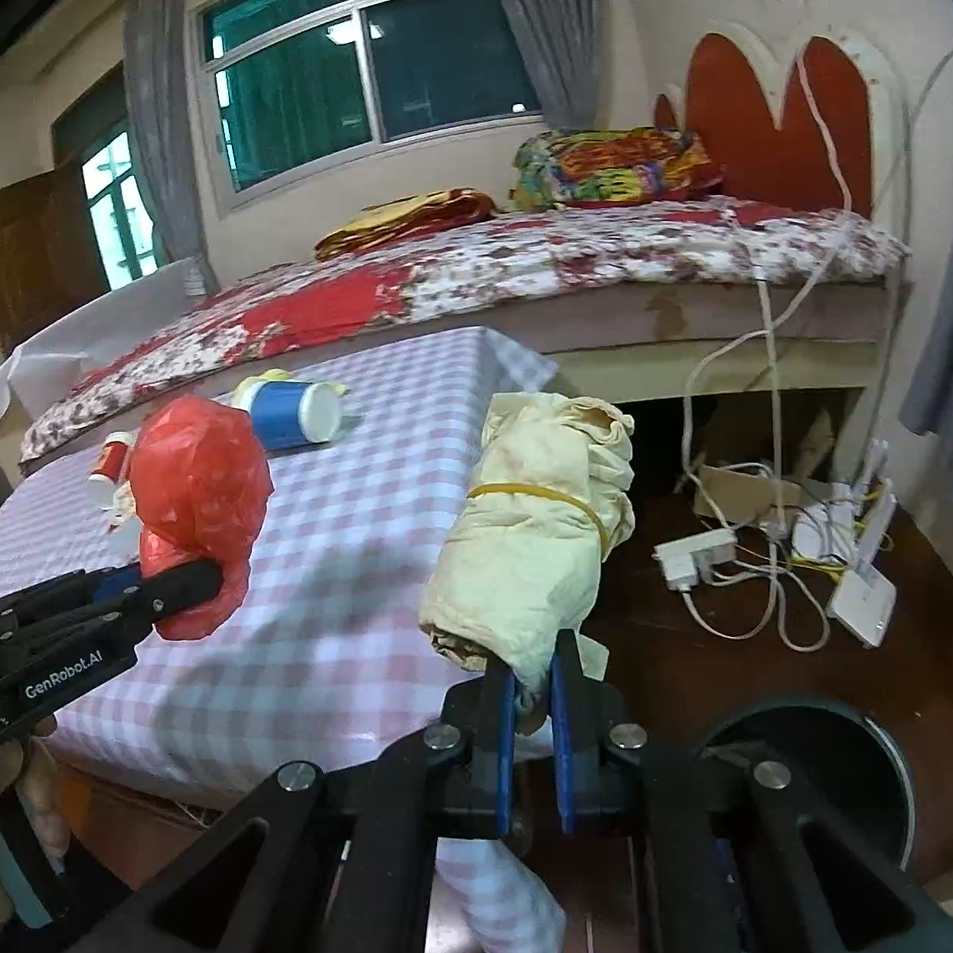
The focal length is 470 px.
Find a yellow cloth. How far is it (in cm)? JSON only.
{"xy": [520, 562], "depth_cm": 12.0}
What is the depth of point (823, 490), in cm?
81.8
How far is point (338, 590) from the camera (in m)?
0.246
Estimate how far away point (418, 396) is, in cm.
42.7
